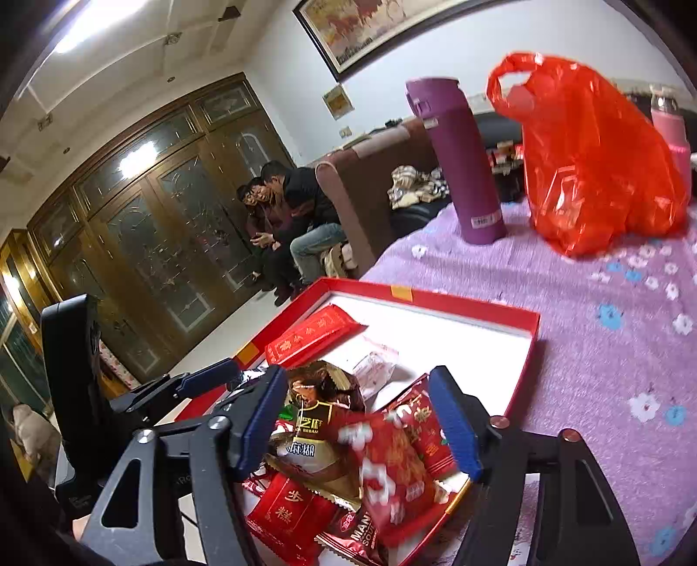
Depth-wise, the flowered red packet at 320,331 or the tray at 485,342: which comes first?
the tray
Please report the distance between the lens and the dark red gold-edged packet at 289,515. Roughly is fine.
5 in
